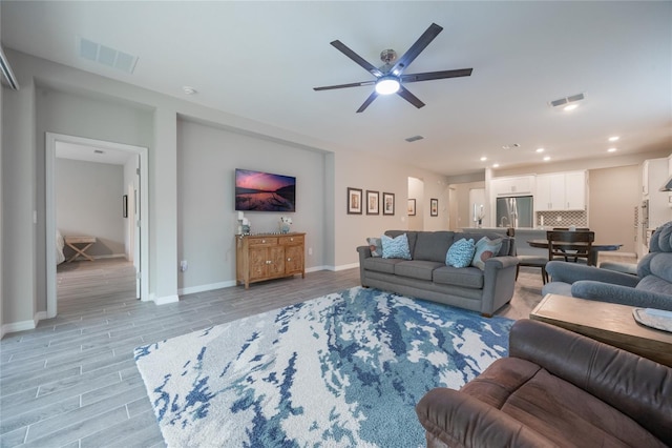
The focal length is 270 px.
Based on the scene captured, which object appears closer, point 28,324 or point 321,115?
point 28,324

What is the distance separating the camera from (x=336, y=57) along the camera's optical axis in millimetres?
2605

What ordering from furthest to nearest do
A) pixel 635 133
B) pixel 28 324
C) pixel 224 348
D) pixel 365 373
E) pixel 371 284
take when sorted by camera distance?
pixel 635 133 > pixel 371 284 > pixel 28 324 > pixel 224 348 > pixel 365 373

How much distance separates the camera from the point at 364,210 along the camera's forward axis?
645cm

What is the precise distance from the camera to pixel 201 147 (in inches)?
162

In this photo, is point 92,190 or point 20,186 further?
point 92,190

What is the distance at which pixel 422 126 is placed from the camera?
459 cm

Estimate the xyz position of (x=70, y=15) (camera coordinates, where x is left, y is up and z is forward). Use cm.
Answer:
(214, 168, 214)

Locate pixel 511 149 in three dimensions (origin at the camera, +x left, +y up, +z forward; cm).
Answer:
(-400, 168, 602)

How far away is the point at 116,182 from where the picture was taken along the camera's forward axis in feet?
24.3

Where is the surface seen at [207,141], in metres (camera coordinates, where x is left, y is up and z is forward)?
(2.02, 1.30, 4.17)

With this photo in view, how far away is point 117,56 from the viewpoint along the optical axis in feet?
8.63

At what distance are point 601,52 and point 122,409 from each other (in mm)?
4809

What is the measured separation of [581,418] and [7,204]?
176 inches

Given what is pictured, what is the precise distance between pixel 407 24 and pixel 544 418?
2.63 m

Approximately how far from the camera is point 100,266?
19.9ft

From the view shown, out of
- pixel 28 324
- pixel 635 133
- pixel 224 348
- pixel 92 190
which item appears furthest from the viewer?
pixel 92 190

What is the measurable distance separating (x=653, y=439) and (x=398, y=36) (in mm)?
2797

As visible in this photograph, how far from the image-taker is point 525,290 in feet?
13.3

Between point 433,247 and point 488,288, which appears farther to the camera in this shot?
point 433,247

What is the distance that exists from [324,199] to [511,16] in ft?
14.1

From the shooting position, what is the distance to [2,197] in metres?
2.56

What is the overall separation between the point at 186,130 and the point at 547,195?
8.74 metres
